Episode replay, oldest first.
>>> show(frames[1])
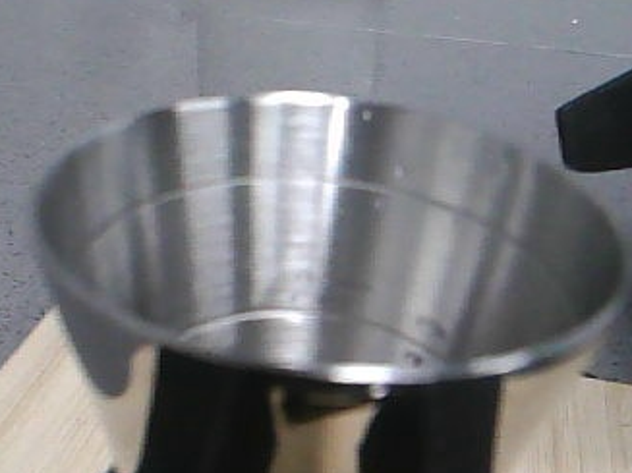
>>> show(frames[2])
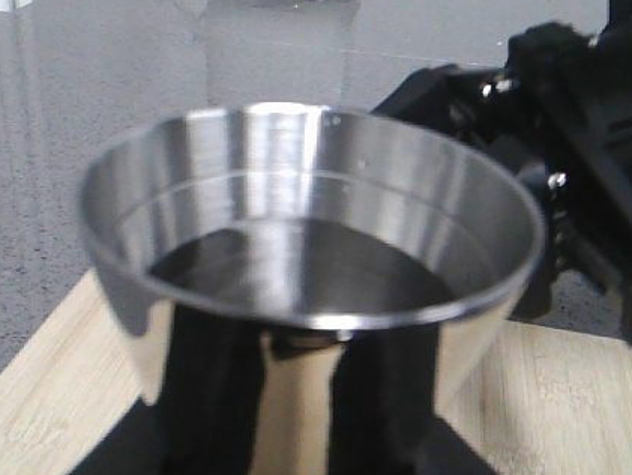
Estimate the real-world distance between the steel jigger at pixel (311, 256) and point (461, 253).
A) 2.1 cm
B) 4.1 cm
A) 2.1 cm
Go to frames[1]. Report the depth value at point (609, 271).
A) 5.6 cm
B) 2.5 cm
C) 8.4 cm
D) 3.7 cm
C) 8.4 cm
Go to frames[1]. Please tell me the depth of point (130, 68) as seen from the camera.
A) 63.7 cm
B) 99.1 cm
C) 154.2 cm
A) 63.7 cm
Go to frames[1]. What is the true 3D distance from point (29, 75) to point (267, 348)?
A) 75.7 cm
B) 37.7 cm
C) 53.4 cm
C) 53.4 cm
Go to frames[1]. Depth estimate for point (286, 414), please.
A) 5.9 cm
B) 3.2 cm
A) 5.9 cm
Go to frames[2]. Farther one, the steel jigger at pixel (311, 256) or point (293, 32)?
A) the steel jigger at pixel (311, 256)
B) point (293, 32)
B) point (293, 32)
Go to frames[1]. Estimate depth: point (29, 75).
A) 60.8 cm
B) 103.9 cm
A) 60.8 cm
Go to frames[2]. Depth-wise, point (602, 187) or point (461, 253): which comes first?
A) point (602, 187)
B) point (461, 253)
B) point (461, 253)
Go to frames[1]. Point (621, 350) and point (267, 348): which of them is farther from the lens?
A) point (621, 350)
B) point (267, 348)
A) point (621, 350)
